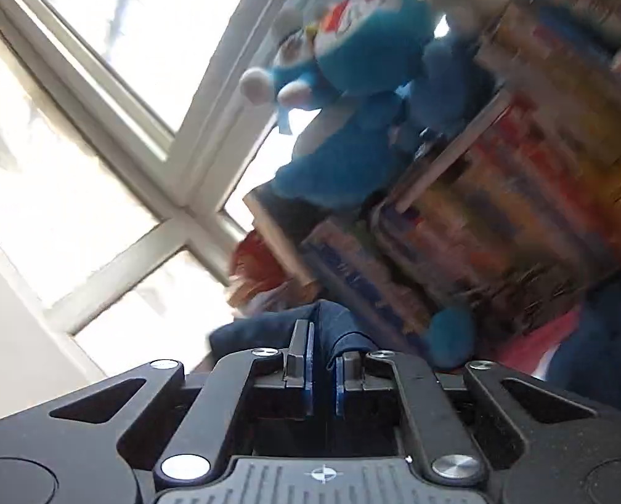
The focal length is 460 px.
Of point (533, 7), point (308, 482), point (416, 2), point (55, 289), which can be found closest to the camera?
point (308, 482)

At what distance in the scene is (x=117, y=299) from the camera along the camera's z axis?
2.960 ft

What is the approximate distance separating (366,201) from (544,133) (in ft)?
0.80

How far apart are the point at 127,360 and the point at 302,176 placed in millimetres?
539

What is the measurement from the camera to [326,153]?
1.844 feet

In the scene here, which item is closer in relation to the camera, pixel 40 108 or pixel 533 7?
pixel 533 7

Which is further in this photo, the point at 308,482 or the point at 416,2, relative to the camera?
the point at 416,2

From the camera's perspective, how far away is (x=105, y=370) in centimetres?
80.6

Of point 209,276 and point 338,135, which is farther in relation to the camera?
point 209,276

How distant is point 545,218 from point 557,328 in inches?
5.04

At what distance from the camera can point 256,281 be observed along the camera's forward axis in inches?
28.35

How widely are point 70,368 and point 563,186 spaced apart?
830 millimetres

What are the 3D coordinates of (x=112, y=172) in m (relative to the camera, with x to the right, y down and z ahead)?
(-0.490, -0.190, 1.054)

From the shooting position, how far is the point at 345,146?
1.816 ft

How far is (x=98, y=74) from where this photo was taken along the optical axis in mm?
997

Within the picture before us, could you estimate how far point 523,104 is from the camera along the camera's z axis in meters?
0.44

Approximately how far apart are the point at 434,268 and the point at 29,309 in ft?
2.37

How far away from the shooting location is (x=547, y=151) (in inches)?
17.05

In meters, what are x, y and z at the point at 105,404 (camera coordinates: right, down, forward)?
(-0.036, 0.027, 0.073)

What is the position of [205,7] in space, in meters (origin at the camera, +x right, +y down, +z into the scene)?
(-0.200, -0.452, 0.758)

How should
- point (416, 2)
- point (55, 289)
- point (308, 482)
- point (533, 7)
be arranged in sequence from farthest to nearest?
point (55, 289) → point (416, 2) → point (533, 7) → point (308, 482)

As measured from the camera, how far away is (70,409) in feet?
0.22

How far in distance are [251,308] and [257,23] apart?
0.45 metres
